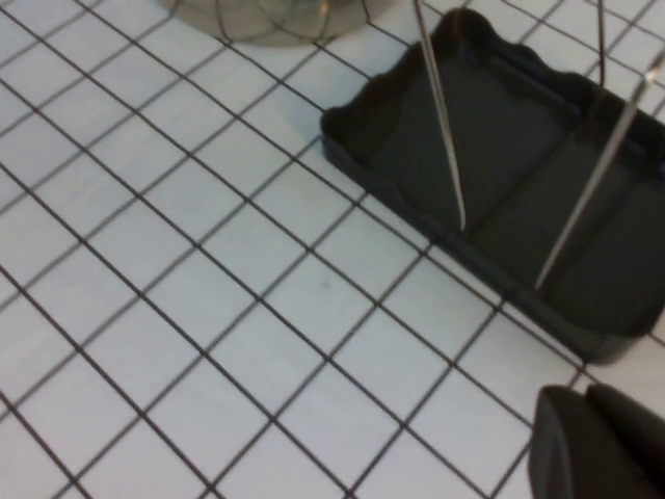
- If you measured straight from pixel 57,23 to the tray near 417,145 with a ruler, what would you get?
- 26.0 centimeters
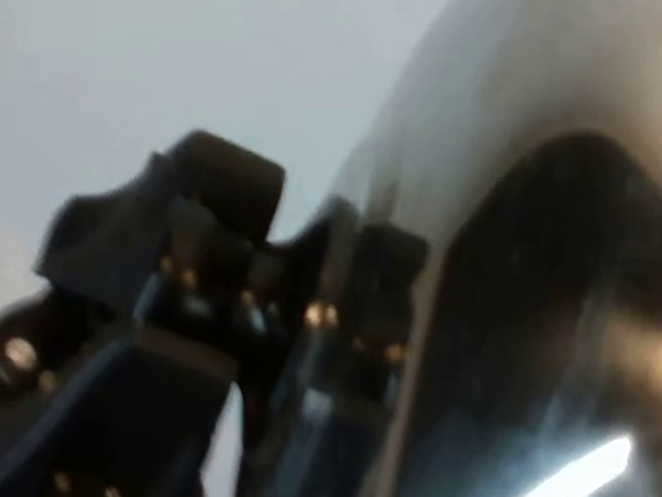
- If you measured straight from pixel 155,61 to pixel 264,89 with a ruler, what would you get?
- 12.9 centimeters
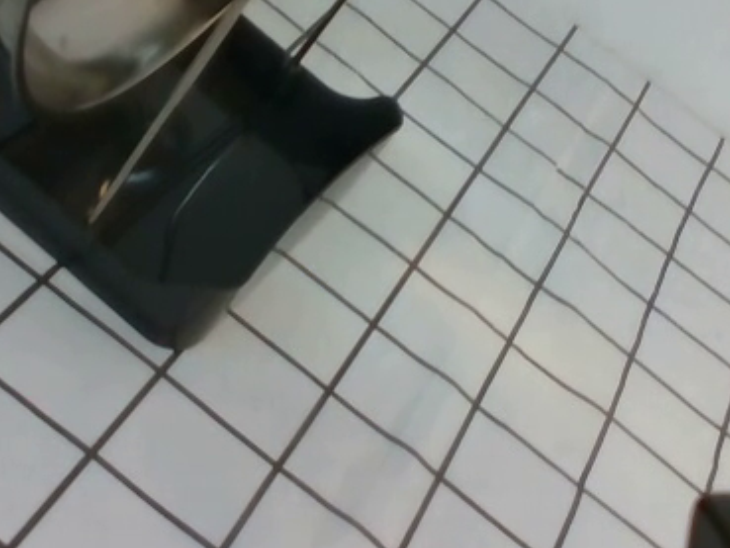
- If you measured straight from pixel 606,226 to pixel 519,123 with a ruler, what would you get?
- 6.4 centimeters
